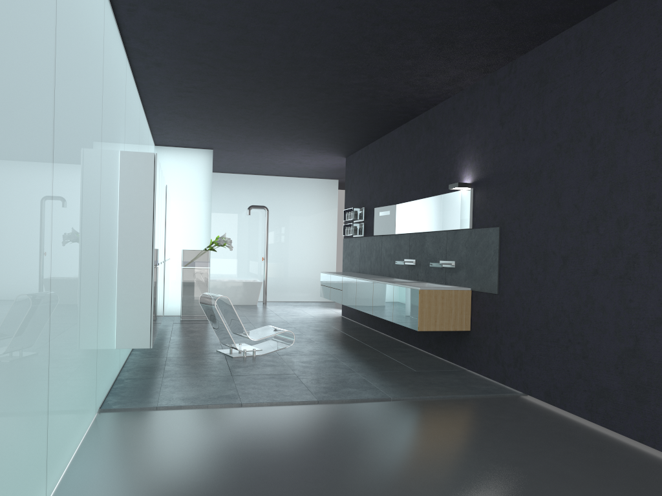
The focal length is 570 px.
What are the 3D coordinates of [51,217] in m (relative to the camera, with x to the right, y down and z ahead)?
(-1.60, -0.25, 3.28)

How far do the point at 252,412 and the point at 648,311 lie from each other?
11.6 feet

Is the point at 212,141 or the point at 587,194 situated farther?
the point at 212,141

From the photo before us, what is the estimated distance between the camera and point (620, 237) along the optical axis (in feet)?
16.2

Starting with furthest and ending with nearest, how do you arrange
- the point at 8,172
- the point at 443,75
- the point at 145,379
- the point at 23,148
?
1. the point at 443,75
2. the point at 145,379
3. the point at 23,148
4. the point at 8,172

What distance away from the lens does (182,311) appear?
12.1 meters

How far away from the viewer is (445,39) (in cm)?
607

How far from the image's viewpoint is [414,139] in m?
9.53

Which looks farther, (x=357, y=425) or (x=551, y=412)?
(x=551, y=412)

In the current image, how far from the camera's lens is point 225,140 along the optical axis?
11919 mm

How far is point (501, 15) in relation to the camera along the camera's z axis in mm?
5433

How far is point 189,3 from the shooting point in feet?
17.5

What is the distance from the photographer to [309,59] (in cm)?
681

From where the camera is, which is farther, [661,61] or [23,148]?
[661,61]

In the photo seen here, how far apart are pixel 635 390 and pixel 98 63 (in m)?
5.23

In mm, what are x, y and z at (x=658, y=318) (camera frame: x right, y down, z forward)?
(2588, 461, 4531)

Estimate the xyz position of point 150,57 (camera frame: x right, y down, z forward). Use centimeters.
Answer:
(-216, -244, 689)

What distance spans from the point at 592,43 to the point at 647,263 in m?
2.17

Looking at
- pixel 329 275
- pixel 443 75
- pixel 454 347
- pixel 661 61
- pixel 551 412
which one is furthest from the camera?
pixel 329 275

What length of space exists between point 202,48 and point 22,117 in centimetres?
424

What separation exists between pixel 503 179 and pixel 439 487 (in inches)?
164

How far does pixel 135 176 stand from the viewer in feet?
21.1

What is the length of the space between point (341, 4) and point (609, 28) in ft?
7.93
